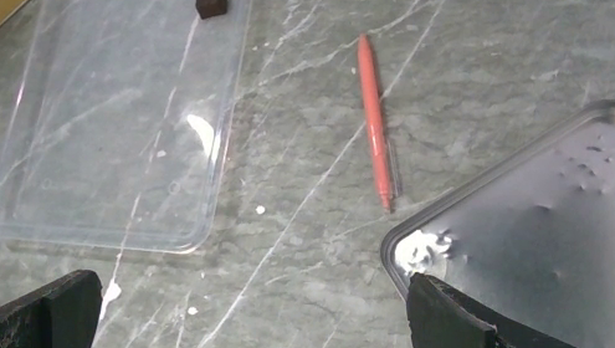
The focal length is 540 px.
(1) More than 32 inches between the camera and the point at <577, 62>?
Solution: No.
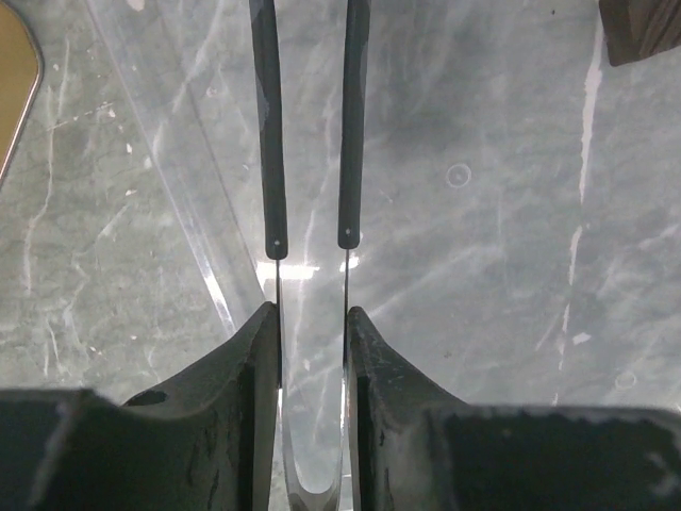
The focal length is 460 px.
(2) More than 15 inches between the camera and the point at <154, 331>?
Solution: No.
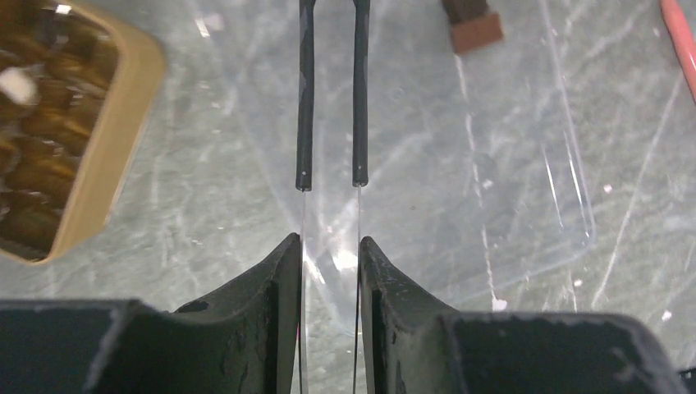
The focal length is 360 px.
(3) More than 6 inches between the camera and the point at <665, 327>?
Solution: Yes.
